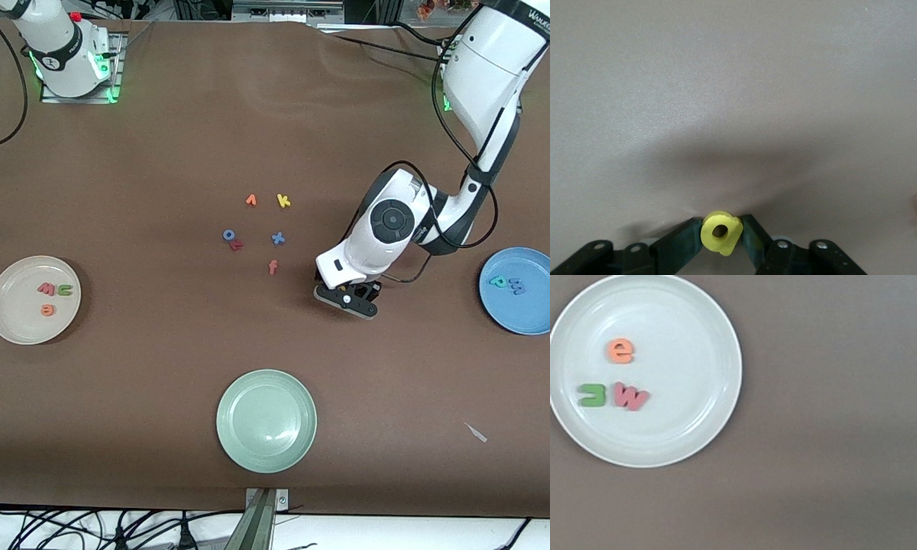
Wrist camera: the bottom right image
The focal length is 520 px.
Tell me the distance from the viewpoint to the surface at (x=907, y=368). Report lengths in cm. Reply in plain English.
I'd say 58.6 cm.
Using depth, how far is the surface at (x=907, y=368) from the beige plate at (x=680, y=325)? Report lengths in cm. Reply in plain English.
I get 24.3 cm.
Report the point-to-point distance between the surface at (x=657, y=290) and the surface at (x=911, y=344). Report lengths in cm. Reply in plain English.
Roughly 27.0 cm.
